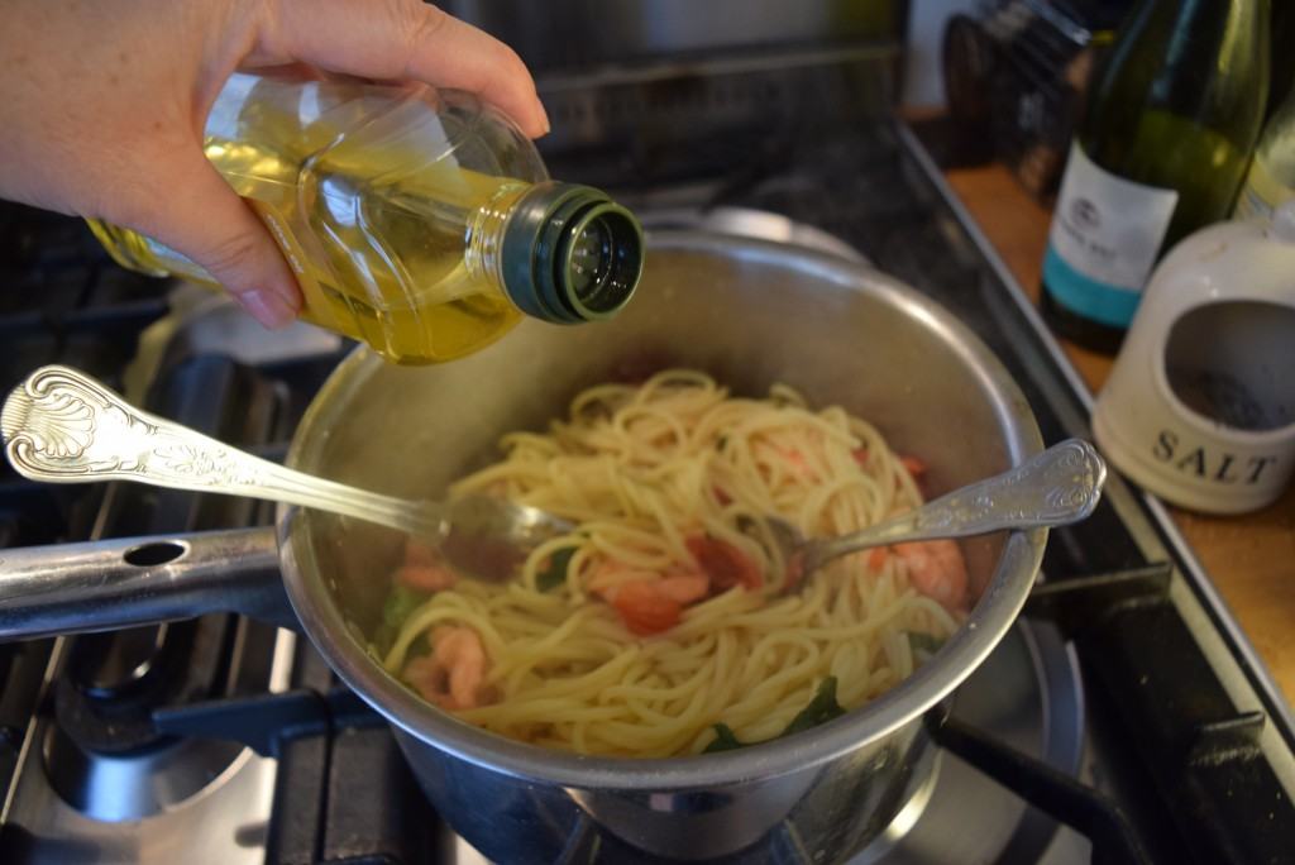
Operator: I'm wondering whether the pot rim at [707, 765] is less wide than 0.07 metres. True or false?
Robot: False
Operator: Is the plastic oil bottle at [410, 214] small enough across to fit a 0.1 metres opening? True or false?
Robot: True
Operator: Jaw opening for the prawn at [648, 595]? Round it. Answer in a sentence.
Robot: To fit around the prawn at [648, 595], the fingers should spread 0.02 metres.
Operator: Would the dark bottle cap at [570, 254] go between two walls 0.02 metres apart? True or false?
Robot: False
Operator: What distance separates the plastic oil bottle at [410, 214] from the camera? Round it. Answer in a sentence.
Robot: The camera sees the plastic oil bottle at [410, 214] at a depth of 0.36 metres.
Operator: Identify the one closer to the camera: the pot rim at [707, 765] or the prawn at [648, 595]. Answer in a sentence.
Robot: Between the pot rim at [707, 765] and the prawn at [648, 595], the one more in the foreground is the pot rim.
